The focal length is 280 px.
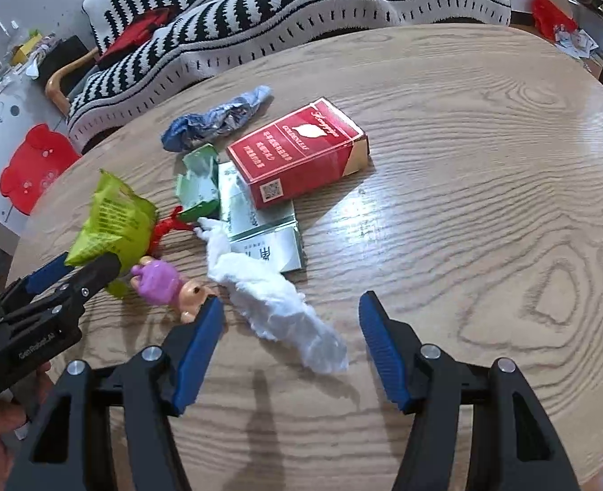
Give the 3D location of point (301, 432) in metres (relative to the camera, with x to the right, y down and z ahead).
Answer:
(0.001, 0.104, 0.126)

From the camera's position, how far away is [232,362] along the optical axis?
0.156 meters

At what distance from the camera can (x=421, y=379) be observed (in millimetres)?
70

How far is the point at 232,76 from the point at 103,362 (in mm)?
383

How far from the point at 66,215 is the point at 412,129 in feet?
1.596

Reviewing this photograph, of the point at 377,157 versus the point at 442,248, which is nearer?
the point at 442,248

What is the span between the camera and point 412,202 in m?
0.168

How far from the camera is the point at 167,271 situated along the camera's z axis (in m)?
0.146

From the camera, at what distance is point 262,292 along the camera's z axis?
0.431ft

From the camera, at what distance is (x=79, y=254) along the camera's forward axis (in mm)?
144

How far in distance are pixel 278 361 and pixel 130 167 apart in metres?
0.308

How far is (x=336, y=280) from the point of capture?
16.1 centimetres

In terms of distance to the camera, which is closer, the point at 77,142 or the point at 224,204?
the point at 224,204

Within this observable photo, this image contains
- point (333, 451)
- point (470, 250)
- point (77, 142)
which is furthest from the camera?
point (77, 142)

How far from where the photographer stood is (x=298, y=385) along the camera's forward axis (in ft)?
0.458

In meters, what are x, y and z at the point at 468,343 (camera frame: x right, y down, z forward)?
(0.090, 0.054, 0.122)

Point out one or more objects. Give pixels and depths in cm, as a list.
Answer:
- red scrap [165, 229]: 20.1 cm
- white crumpled tissue [277, 301]: 12.7 cm
- crumpled blue wrapper [214, 119]: 23.8 cm
- red cigarette box [299, 153]: 17.0 cm
- flattened green-white carton [254, 215]: 18.2 cm

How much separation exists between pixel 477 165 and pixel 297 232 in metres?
0.139
